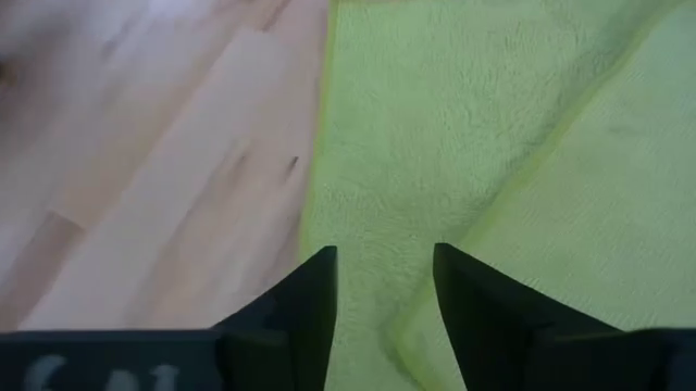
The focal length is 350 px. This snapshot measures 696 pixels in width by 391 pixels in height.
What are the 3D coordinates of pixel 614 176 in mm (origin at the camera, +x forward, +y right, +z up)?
(151, 114, 10)

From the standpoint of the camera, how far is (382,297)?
0.475 ft

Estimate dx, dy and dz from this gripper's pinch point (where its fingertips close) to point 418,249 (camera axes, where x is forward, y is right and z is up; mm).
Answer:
(41, 18, -2)

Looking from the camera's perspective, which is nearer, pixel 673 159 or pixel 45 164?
pixel 673 159

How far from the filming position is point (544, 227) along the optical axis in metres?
0.147

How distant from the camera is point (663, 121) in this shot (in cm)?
15.7

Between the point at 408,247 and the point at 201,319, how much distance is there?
95 mm

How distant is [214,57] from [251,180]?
0.093 metres

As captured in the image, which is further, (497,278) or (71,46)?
(71,46)

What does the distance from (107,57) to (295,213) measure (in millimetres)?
179

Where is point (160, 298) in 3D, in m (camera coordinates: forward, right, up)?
(0.158, -0.086, -0.045)

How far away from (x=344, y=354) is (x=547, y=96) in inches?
6.02

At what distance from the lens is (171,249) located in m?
0.167

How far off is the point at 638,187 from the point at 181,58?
0.253m

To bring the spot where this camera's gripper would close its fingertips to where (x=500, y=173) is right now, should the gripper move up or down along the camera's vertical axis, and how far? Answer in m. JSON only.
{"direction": "up", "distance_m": 0.031}

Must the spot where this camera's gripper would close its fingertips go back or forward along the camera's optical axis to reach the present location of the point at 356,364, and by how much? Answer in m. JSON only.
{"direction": "forward", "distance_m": 0.027}

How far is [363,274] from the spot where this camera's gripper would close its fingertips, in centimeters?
4.2

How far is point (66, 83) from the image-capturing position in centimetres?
22.4

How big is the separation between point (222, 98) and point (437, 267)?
0.160 metres

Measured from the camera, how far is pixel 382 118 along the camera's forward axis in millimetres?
179

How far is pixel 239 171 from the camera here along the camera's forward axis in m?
0.179

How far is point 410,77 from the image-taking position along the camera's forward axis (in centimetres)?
18.7

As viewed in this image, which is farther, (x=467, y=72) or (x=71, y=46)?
(x=71, y=46)

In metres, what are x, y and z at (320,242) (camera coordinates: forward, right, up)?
(0.158, -0.014, -0.020)

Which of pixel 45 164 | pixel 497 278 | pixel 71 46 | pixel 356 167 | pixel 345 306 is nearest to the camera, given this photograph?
pixel 497 278

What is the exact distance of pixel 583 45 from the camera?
18.0 centimetres

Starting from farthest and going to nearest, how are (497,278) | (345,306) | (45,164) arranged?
(45,164), (345,306), (497,278)
